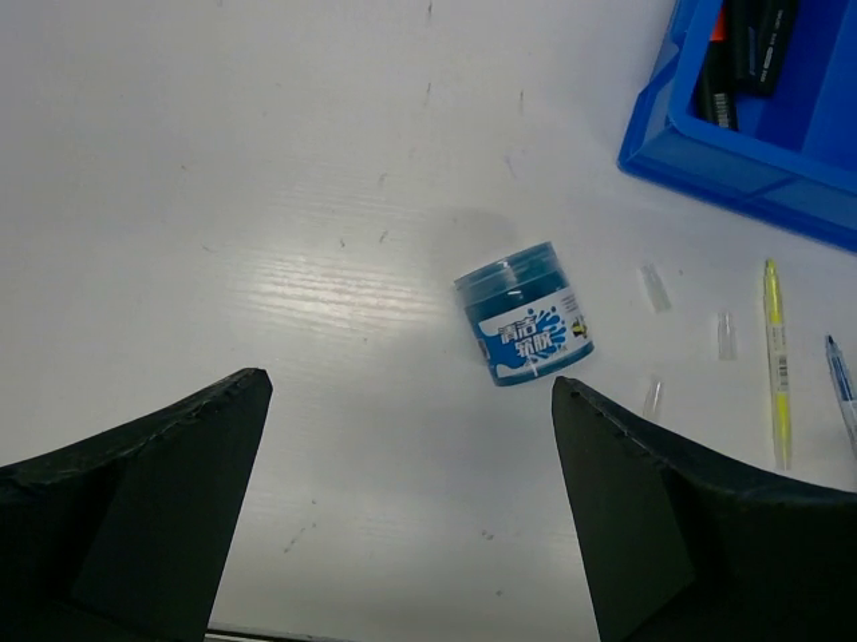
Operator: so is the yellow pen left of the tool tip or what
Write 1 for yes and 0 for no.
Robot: 0
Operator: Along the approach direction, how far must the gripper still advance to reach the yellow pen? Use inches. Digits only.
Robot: 5.0
